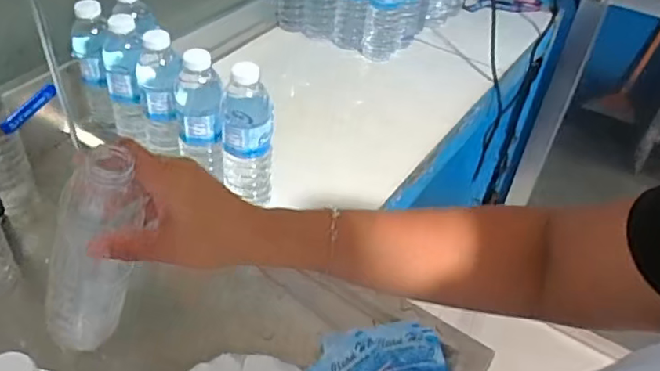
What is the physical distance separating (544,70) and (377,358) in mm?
971

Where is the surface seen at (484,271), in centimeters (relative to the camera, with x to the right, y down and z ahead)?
(10.9, 6.1, 41.2)

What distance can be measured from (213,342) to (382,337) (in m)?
0.166

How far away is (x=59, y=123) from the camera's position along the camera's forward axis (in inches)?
29.82

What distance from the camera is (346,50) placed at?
41.25 inches

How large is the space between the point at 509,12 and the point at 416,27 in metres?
0.263

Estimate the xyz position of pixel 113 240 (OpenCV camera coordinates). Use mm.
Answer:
(-144, 37, 374)

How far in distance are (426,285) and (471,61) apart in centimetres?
73.3

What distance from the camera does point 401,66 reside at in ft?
3.429

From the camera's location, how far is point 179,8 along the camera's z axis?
1.142m

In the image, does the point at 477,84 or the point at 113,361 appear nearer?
the point at 113,361

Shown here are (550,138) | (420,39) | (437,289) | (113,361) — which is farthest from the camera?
(550,138)

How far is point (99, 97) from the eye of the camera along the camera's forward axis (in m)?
0.758

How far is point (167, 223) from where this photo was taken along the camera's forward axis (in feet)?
1.243

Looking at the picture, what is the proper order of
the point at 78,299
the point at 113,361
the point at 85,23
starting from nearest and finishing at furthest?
the point at 78,299 → the point at 113,361 → the point at 85,23

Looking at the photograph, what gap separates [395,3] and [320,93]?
223 millimetres

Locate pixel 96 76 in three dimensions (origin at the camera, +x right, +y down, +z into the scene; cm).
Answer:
(-30.9, -14.4, 73.6)

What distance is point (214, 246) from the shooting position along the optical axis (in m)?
0.389

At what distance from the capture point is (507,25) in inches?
47.71

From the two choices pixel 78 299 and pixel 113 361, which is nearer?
pixel 78 299

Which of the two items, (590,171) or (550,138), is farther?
(590,171)

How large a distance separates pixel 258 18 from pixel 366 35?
205 millimetres

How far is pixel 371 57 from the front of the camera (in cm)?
104.0
